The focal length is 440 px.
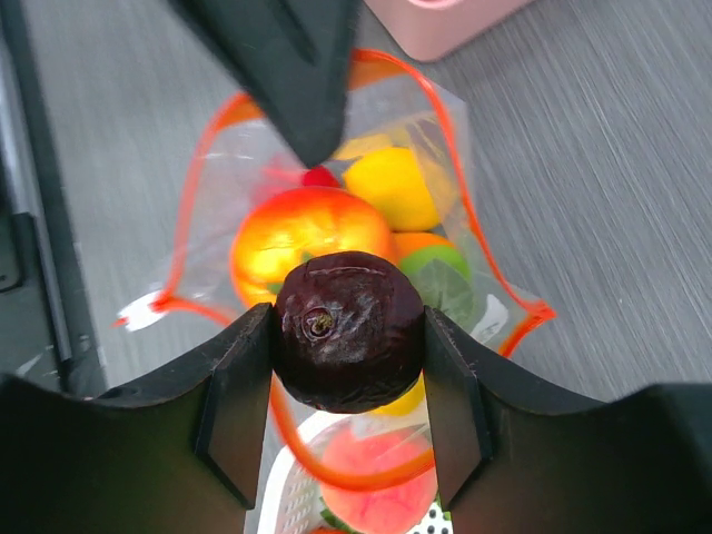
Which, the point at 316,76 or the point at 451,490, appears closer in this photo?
the point at 451,490

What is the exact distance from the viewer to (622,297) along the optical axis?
357 mm

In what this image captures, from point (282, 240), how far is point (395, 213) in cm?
16.0

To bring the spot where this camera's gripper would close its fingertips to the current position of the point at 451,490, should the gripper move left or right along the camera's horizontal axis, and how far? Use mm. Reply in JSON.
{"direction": "right", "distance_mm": 26}

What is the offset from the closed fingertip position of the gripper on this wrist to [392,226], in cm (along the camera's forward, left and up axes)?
(18.2, -2.9, 4.8)

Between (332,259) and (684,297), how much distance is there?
35.3 centimetres

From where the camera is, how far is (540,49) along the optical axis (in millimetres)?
404

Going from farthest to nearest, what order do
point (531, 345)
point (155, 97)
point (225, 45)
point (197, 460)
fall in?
point (155, 97) → point (531, 345) → point (225, 45) → point (197, 460)

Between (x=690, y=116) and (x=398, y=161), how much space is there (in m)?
0.276

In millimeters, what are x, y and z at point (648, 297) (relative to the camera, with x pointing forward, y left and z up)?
(356, -240, -26)

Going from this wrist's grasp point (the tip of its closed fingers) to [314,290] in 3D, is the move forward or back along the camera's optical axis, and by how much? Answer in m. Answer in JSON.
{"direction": "back", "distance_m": 0.020}

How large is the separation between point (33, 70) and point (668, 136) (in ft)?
2.001

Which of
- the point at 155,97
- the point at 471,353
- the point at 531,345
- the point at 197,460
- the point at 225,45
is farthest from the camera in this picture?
the point at 155,97

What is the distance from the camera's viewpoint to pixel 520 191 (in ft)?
1.246

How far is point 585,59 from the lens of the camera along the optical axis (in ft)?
1.311

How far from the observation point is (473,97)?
39.9 cm

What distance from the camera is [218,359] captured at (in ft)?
0.313

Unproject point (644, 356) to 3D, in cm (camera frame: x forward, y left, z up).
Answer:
(34.8, -23.2, -7.3)

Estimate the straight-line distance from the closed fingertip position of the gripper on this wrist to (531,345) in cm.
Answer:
25.5

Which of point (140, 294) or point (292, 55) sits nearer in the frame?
point (292, 55)

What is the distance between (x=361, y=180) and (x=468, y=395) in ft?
0.855

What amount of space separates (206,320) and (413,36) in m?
0.304

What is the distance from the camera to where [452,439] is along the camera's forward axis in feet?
0.344

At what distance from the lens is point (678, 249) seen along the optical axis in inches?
14.24

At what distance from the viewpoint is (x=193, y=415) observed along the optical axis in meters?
0.074

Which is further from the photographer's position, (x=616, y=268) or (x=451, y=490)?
(x=616, y=268)

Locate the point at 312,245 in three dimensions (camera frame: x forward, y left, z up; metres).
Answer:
(0.184, 0.019, 0.009)
